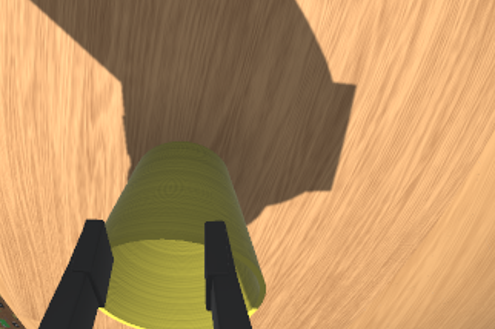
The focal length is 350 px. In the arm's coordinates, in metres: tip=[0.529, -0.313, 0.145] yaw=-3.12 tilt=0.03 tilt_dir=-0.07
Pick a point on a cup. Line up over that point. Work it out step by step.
Cup: pixel (174, 268)
Going straight down, the gripper lands at: (174, 122)
Offset right in the picture ≈ -0.001 m
Offset up in the picture ≈ -0.078 m
Picture right, in the arm's axes = (cos(yaw), sin(yaw)) = (cos(-3.12), sin(-3.12)) = (-1.000, -0.022)
Picture up, in the arm's axes = (-sin(yaw), cos(yaw)) = (0.022, -1.000)
Move = offset right × picture right + offset up × picture up = -0.001 × (-1.000, -0.022) + (-0.078) × (0.022, -1.000) = (-0.001, 0.078) m
Target = tip + move = (0.529, -0.313) + (-0.001, 0.078) = (0.528, -0.235) m
Distance to move = √((-0.001)² + 0.078²) = 0.078 m
Already lined up (within 0.02 m)? 0.078 ≥ 0.02, so no
